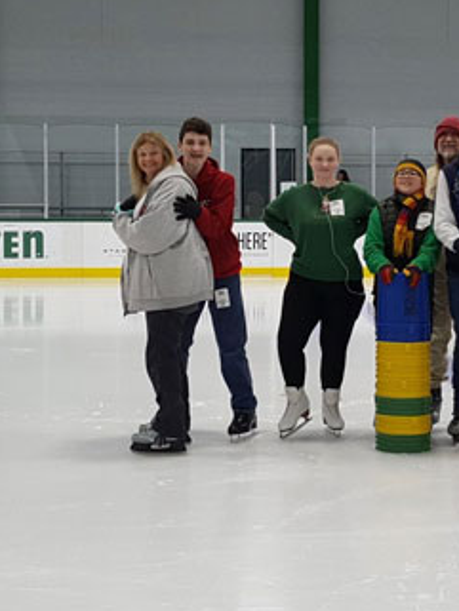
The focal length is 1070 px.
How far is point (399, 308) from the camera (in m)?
5.06
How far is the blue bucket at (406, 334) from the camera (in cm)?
505.1
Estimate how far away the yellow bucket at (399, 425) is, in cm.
500.4
